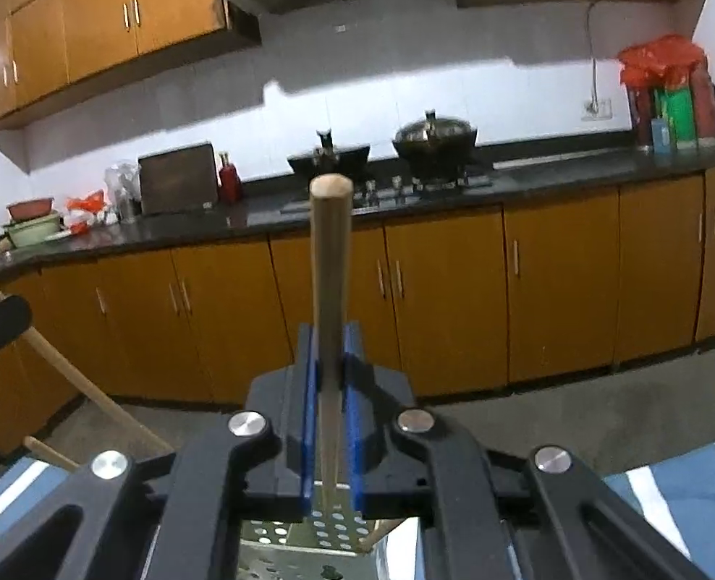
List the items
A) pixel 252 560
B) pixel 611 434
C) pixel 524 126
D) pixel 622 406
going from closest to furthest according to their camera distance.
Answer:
pixel 252 560, pixel 611 434, pixel 622 406, pixel 524 126

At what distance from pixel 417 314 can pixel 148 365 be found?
43.74 inches

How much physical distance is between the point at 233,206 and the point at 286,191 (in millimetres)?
251

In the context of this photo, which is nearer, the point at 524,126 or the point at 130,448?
the point at 130,448

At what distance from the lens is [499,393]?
5.224 ft

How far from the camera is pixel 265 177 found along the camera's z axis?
6.323 feet

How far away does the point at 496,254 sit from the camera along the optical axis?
1.372 meters

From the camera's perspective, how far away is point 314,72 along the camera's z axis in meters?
1.750

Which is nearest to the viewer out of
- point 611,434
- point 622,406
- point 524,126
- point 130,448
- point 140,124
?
point 611,434

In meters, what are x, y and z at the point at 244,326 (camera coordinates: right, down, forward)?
(-0.403, 0.136, 1.561)

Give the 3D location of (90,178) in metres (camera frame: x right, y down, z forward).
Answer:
(-1.447, -0.564, 2.039)

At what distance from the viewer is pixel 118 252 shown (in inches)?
60.05

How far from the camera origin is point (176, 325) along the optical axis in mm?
1599

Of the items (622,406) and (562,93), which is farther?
(562,93)

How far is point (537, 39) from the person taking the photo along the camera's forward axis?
158.4 cm

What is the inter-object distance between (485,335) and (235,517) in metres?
1.495

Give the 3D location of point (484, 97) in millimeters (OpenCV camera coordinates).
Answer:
(553, -797, 1708)

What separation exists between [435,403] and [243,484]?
5.319 feet

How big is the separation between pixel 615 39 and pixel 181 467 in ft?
7.221

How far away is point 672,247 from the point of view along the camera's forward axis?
4.212 feet

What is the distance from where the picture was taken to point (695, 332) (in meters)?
1.390

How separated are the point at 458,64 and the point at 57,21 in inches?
72.67

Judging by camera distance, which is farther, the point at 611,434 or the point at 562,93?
the point at 562,93
